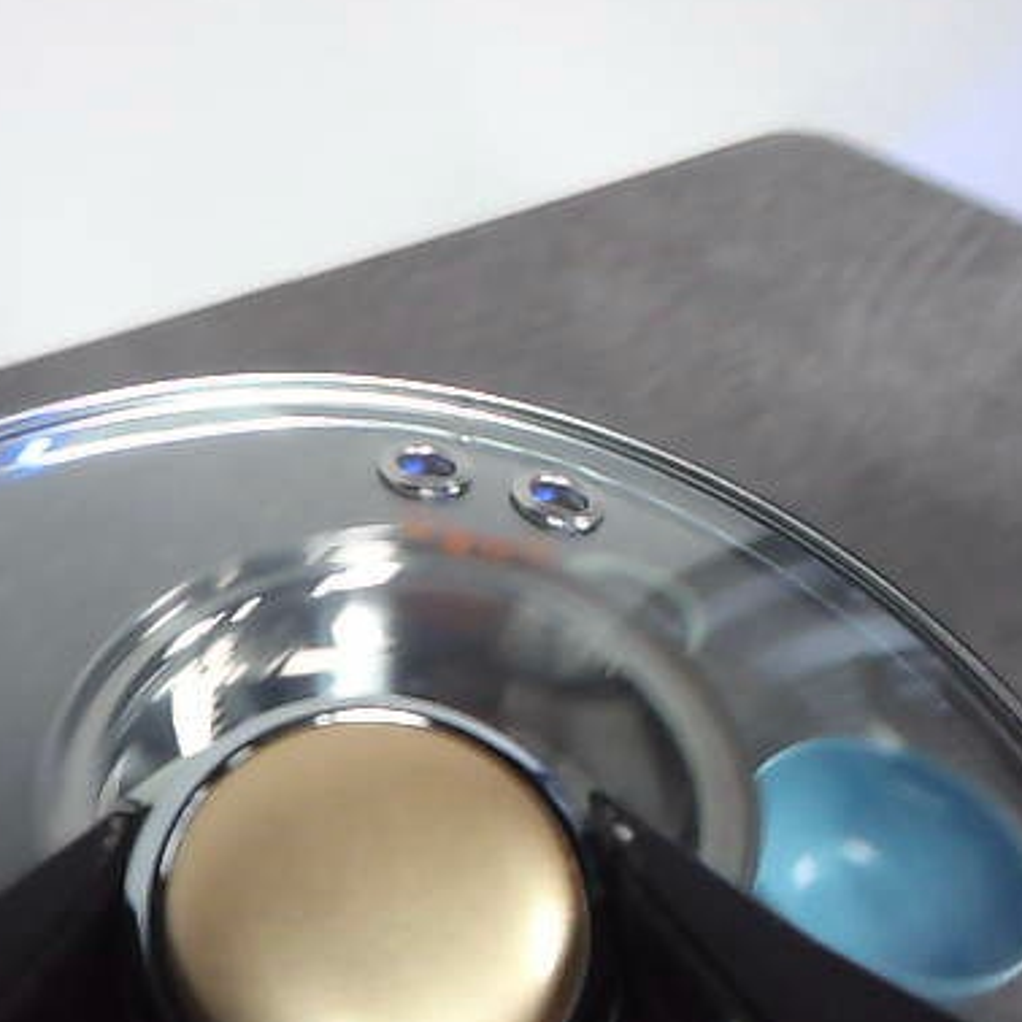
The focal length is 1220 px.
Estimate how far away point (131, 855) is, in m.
0.113
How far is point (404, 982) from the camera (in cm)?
9.5
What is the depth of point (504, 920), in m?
0.099
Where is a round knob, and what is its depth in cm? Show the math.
Position in the image: (374, 923)
Edge pixels: (163, 928), (585, 928)
Apparent span = 585 − 163 = 422 px
Real span ≈ 3.4 cm
Depth = focal length × real span ÷ apparent span = 1220 × 3.4 ÷ 422 = 9.8 cm
